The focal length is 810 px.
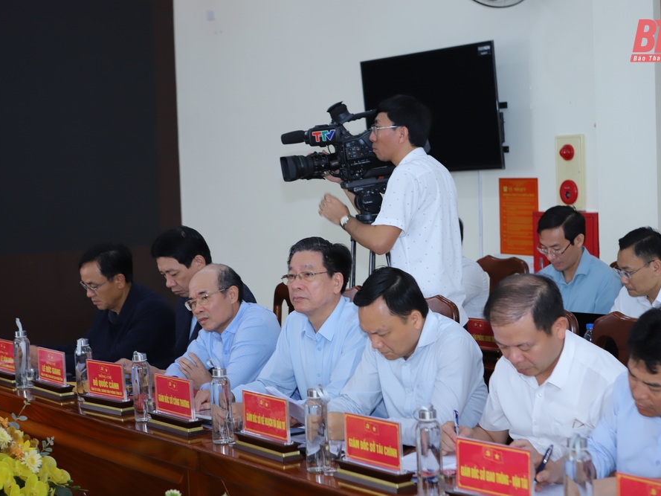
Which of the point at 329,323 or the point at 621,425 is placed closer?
the point at 621,425

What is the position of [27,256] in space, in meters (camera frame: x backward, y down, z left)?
(-5.17, 0.06, 1.93)

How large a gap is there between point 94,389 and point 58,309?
122 inches

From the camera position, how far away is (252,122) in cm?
568

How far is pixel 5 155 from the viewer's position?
5.07 m

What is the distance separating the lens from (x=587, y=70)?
3934 mm

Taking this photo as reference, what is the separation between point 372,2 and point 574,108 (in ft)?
4.91

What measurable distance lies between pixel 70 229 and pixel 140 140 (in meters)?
0.86

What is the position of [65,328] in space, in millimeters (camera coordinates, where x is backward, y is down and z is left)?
(-5363, 530, 1752)

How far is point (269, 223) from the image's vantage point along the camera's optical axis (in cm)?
563

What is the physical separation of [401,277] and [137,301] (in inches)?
63.4

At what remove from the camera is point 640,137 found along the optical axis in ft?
12.1

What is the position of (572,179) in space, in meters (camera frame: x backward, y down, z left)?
(-4.06, -0.35, -1.22)

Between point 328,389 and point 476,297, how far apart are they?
1.41m

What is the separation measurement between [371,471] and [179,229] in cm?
180

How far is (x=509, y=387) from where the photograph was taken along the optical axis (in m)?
1.97

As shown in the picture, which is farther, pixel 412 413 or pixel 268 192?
pixel 268 192

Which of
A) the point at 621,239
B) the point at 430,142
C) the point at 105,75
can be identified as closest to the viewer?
the point at 621,239

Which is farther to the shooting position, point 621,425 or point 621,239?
point 621,239

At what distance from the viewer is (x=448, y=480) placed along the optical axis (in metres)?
1.58

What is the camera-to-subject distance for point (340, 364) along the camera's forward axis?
7.90 ft

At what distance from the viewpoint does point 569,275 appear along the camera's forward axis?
368 centimetres

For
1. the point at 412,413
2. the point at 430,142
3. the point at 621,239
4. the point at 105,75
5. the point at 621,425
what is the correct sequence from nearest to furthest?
the point at 621,425
the point at 412,413
the point at 621,239
the point at 430,142
the point at 105,75
